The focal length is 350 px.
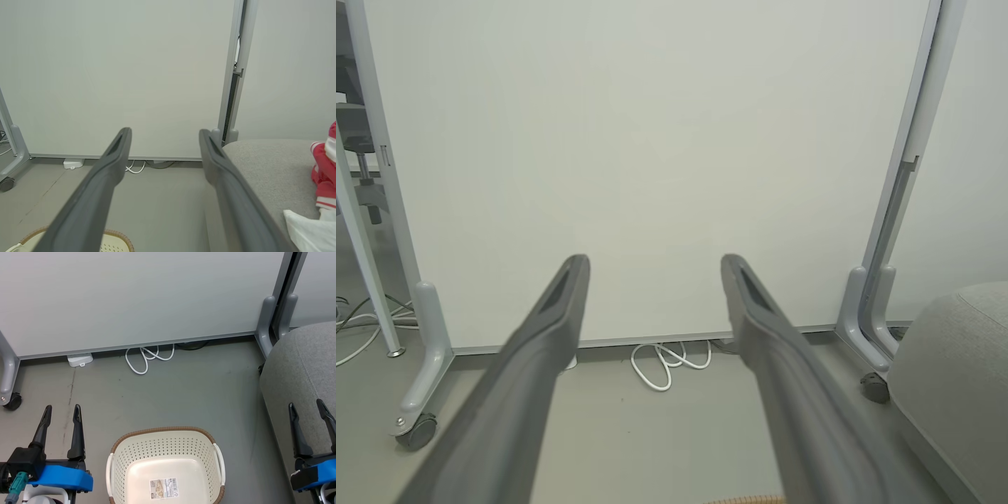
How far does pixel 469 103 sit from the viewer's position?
56.7 centimetres

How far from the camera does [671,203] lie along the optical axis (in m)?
0.693

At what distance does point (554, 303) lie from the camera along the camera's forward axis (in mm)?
89

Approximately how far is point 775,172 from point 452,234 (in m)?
0.644

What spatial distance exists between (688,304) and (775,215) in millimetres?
276

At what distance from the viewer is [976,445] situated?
18.32 inches

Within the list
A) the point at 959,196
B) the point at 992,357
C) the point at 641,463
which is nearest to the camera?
the point at 992,357

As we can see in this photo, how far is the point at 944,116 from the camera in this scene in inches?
27.54

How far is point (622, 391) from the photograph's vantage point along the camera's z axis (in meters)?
0.769

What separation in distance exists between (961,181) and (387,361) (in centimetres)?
141.0

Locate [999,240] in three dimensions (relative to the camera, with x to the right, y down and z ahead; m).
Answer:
(0.824, -0.030, 0.856)

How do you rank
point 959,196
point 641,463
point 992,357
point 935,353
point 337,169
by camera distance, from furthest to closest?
point 959,196 > point 337,169 > point 641,463 > point 935,353 > point 992,357

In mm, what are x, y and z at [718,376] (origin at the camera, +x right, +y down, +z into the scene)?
(111, 293, 826)

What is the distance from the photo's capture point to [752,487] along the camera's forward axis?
1.949ft

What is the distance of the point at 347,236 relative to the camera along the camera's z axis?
156.1 centimetres

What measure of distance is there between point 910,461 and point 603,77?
0.880 m

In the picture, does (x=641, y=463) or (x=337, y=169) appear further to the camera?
(x=337, y=169)

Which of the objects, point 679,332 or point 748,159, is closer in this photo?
point 748,159

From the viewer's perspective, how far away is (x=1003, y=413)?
432mm

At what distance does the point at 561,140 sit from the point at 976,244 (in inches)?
39.29

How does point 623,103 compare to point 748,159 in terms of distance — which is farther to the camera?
point 748,159

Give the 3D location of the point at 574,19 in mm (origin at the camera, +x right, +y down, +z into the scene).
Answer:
(-157, -375, 540)

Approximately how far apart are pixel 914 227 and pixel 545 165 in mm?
825
